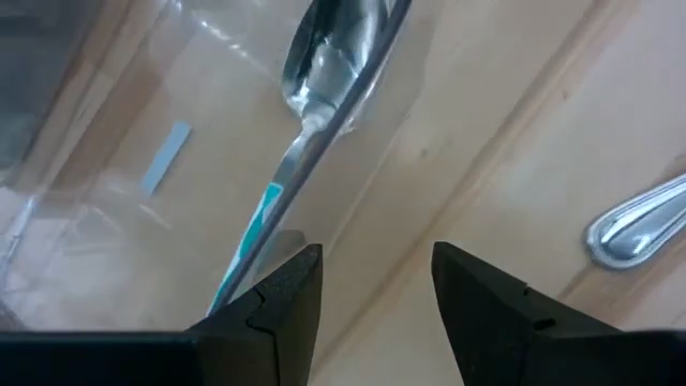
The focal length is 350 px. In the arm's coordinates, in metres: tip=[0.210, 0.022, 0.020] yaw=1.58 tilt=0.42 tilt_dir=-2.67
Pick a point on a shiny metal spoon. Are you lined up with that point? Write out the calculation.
Shiny metal spoon: at (629, 232)
Going straight down, the gripper lands at: (387, 244)
Offset right in the picture: about 0.088 m
Offset up in the picture: about 0.006 m
Picture right, in the arm's axes = (cos(yaw), sin(yaw)) = (cos(1.58), sin(1.58)) = (-0.009, 1.000)
Picture up, in the arm's axes = (-sin(yaw), cos(yaw)) = (-1.000, -0.009)
Move = offset right * picture right + offset up * picture up = 0.088 * (-0.009, 1.000) + 0.006 * (-1.000, -0.009) = (-0.007, 0.088) m
Target = tip + move = (0.210, 0.022) + (-0.007, 0.088) = (0.203, 0.110) m
Length of the move = sqrt((-0.007)^2 + 0.088^2) = 0.088 m
Lined up (within 0.02 m)? 0.088 >= 0.02, so no
